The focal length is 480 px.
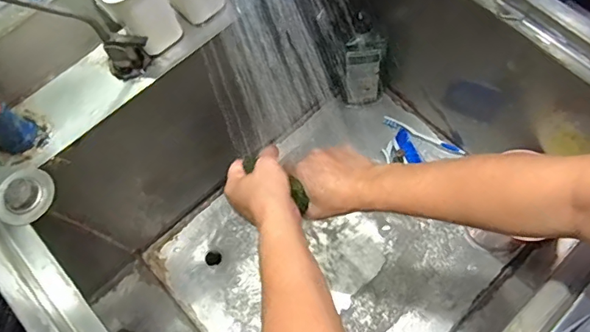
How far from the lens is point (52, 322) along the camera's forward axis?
1.714ft

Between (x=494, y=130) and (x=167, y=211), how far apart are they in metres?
0.721

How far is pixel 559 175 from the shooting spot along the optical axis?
36.7 cm

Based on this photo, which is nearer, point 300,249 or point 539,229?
point 539,229

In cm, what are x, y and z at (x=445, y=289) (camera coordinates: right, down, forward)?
(29.0, 23.6, 89.0)

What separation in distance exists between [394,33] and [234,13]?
1.231 feet

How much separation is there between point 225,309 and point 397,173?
0.580 m

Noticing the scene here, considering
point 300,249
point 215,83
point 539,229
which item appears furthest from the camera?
point 215,83

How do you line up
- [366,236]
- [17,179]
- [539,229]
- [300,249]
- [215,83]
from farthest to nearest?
[366,236] > [215,83] > [17,179] > [300,249] > [539,229]

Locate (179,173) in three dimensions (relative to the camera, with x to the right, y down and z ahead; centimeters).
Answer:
(-23.0, 1.5, 98.5)

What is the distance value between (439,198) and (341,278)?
0.521 m

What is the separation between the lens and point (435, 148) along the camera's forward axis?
0.995 metres

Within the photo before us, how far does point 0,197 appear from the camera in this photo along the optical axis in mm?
607

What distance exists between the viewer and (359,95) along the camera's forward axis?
3.315 ft

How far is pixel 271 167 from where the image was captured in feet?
1.630

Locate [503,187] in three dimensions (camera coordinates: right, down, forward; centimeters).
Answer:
(18.1, 1.9, 39.9)

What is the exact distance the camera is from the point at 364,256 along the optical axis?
936mm

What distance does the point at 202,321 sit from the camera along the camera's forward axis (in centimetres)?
92.3

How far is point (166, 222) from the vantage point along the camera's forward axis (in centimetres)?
101.1

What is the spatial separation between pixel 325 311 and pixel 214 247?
24.18 inches

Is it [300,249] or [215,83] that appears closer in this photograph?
[300,249]

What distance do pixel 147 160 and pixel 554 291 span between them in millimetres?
745

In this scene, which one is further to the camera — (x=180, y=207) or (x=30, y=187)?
(x=180, y=207)
